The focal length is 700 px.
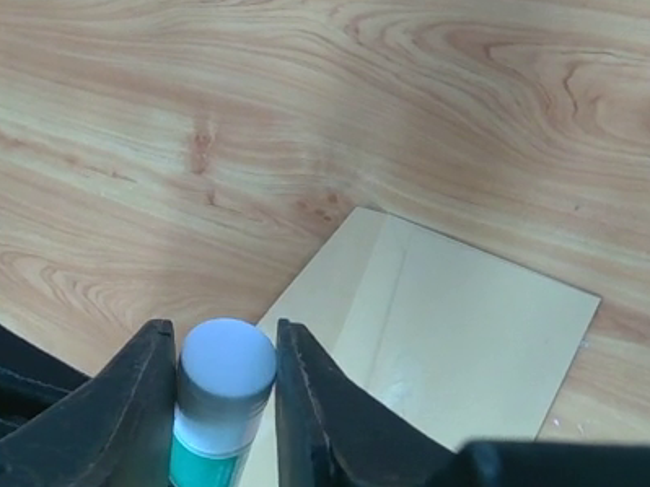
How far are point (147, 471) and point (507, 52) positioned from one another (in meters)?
0.308

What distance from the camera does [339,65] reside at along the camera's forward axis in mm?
395

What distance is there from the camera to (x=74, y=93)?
46.3 cm

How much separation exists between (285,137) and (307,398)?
12.51 inches

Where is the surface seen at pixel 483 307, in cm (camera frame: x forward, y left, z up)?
(36.8, -7.8, -3.2)

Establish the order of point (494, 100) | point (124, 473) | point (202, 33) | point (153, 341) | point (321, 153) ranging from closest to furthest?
point (124, 473) < point (153, 341) < point (494, 100) < point (321, 153) < point (202, 33)

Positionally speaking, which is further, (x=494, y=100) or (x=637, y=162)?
(x=494, y=100)

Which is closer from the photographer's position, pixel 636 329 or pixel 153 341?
pixel 153 341

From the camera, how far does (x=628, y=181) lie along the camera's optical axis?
0.345m

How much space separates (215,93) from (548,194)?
197mm

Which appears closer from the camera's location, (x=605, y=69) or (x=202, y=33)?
(x=605, y=69)

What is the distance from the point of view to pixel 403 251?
38.2 centimetres

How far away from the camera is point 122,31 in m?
0.447

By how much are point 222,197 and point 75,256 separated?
0.401 ft

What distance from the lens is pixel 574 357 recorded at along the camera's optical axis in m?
0.353

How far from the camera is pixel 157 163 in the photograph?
43.9cm

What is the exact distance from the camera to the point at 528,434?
361 mm

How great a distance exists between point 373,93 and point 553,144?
0.095 m

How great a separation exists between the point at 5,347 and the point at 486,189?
0.881 ft

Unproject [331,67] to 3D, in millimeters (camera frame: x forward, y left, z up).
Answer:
(396, -2, 98)

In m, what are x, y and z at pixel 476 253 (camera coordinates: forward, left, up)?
(0.368, -0.075, -0.005)

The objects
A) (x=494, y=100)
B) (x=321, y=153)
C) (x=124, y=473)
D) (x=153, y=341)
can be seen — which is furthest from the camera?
(x=321, y=153)

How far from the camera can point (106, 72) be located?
453 millimetres
